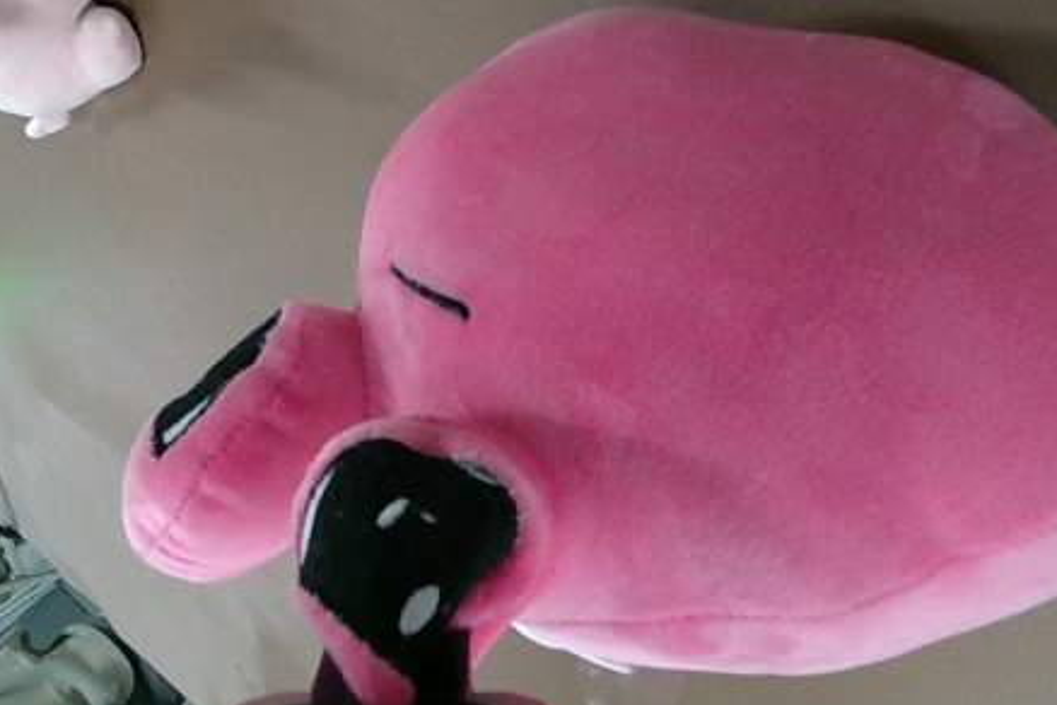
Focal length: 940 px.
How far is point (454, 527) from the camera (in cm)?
12.8
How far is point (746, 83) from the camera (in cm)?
19.4
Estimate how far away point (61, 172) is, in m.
0.604
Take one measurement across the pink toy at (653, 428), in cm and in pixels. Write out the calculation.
Real span: about 14.2 cm
Edge pixels: (504, 53), (752, 675)
Span in the image = sqrt((752 - 504)^2 + (675 - 53)^2) = 670 px
